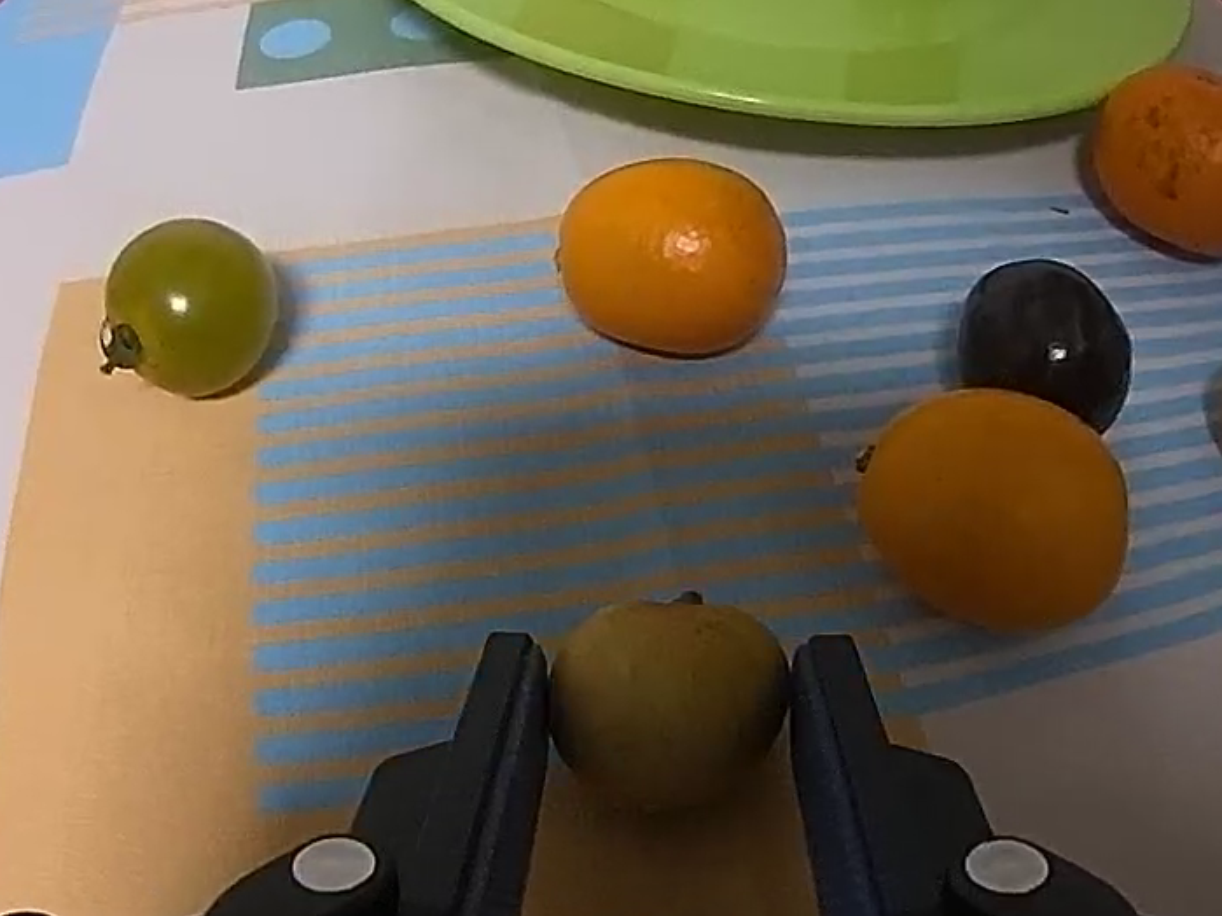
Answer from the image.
> With x counting up from the image's left edge, would assigning the dark round fruit at (1044,331)'s x to the orange at (665,252) by mistake give an x that is too small or too large?
Too large.
> As a shutter curtain closes across the frame starting from the right, which is hidden last, the orange at (665,252) or the dark round fruit at (1044,331)?
The orange.
